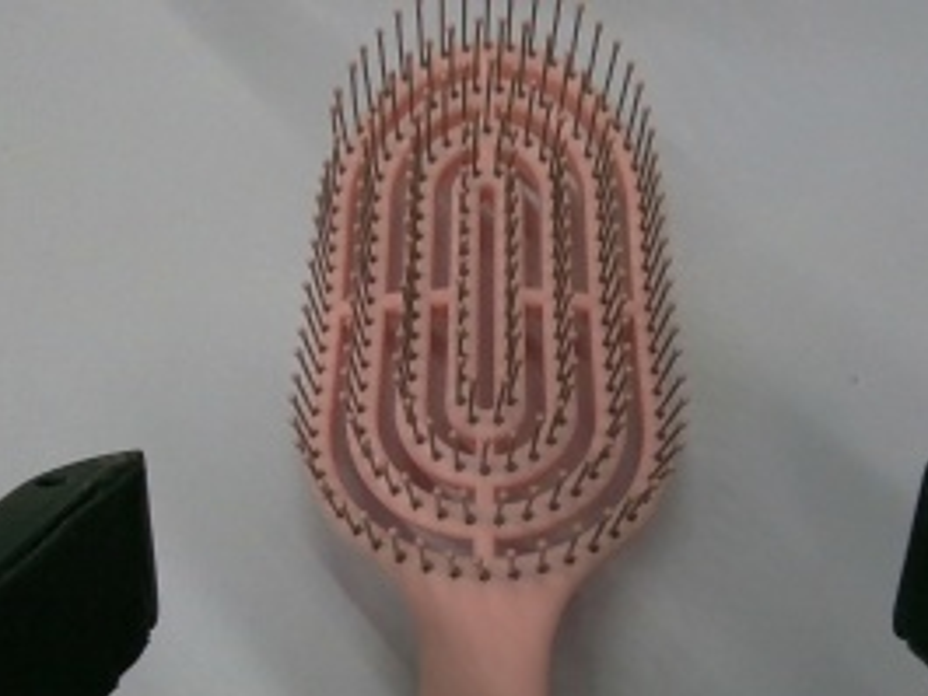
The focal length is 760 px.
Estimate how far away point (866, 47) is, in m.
0.19
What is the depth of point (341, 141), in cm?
17.8
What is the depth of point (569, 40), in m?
0.19
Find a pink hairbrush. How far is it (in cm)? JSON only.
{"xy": [488, 396], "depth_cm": 14.4}
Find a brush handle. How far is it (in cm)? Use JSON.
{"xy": [488, 634], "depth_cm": 12.0}
